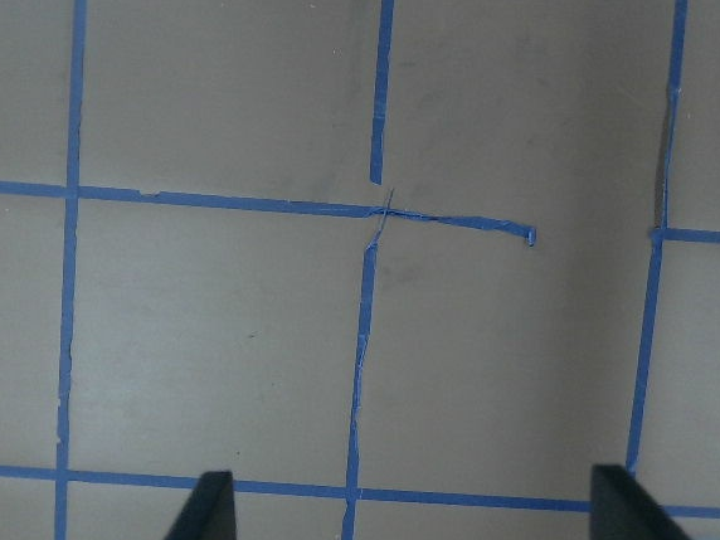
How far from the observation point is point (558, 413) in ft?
1.620

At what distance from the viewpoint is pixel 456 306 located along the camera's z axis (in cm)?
48.6

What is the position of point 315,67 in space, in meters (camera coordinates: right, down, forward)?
(-0.036, -0.163, 0.470)

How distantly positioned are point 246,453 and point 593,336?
0.309m

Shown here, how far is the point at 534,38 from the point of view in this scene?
0.470 meters

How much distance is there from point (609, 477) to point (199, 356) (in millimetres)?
401

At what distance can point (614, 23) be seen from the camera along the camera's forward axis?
47.0 centimetres

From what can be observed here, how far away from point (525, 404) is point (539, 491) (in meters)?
0.078

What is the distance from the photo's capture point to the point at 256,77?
470 millimetres

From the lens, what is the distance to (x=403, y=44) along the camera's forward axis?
1.541ft

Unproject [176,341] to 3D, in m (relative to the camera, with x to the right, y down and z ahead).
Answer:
(-0.152, 0.060, 0.485)

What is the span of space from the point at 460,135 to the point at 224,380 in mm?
281

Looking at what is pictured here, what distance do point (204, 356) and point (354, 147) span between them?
0.212 meters

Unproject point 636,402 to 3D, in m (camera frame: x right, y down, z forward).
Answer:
(0.235, 0.112, 0.494)

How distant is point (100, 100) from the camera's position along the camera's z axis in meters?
0.470

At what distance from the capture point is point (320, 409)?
491mm

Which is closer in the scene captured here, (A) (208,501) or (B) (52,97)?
(A) (208,501)

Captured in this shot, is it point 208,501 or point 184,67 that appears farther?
point 184,67

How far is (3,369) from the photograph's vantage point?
48.5cm

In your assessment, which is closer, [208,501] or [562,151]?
[208,501]

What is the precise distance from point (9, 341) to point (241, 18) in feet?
1.069
